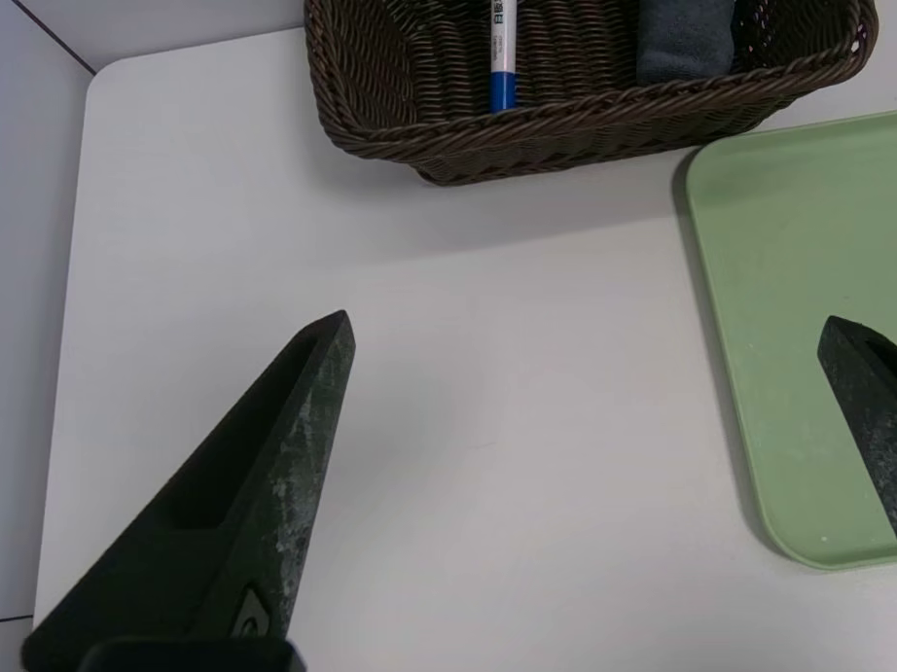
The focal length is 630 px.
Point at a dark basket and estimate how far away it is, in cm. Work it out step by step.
Location: (553, 127)
Edges: (314, 93), (808, 93)
Apparent size = 808 - 314 = 494 px
Real size: about 26.1 cm
Depth = focal length * real size / apparent size = 630 * 26.1 / 494 = 33.3 cm
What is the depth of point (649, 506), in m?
0.355
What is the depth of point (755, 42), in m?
0.410
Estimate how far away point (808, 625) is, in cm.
32.9
